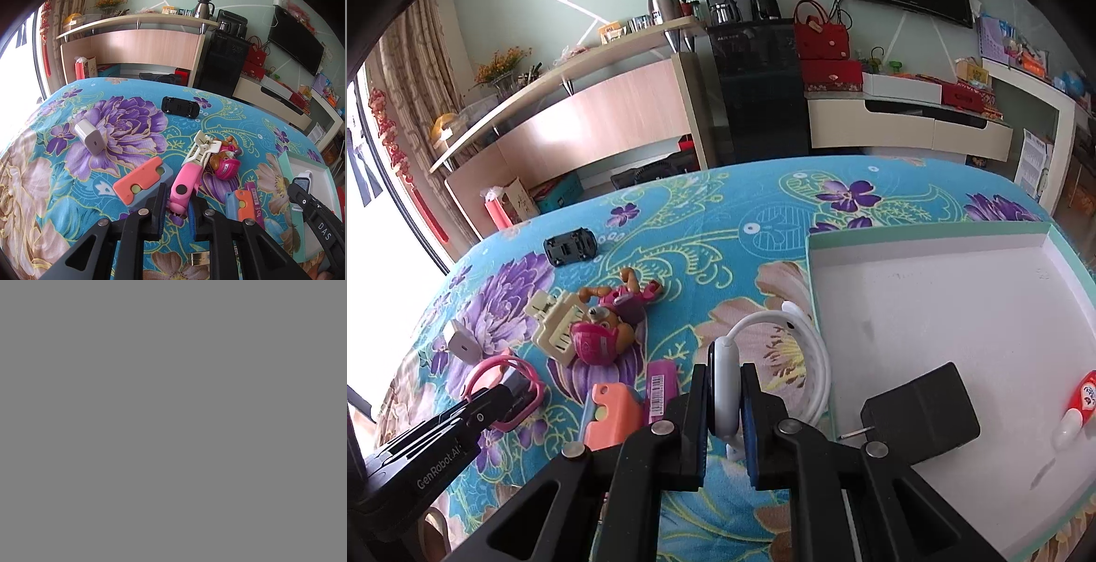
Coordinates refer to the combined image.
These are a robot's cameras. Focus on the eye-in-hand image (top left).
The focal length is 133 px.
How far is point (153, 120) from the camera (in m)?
0.235
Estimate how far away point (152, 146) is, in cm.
19.8
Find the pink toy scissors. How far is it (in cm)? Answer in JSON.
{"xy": [183, 185], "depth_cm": 10.1}
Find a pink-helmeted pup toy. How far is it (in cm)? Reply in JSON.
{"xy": [226, 166], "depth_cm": 16.1}
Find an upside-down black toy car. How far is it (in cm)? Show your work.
Position in the image: (180, 107)
Edge pixels: (161, 103), (199, 111)
Apparent size = sqrt((199 - 161)^2 + (111 - 103)^2) = 39 px
Physical size ≈ 7.6 cm
Distance = focal length * physical size / apparent size = 133 * 7.6 / 39 = 25.9 cm
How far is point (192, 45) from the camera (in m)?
0.934
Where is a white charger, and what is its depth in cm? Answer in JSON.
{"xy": [89, 137], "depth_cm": 15.0}
